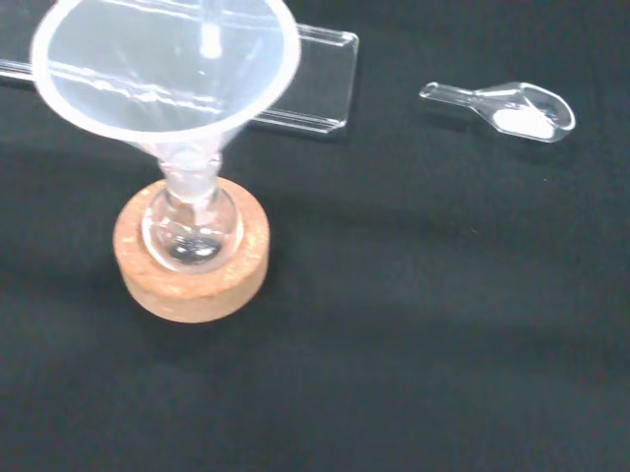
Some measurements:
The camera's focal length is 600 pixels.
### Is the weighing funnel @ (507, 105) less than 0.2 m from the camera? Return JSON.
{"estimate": false}

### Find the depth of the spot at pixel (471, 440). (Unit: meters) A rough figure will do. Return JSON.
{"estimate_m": 0.31}

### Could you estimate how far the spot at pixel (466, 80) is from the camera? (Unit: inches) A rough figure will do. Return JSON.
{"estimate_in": 18}

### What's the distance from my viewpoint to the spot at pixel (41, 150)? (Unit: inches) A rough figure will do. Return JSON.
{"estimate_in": 15}

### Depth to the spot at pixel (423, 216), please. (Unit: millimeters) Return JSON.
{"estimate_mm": 379}

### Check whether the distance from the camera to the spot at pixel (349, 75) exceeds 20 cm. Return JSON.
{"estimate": true}

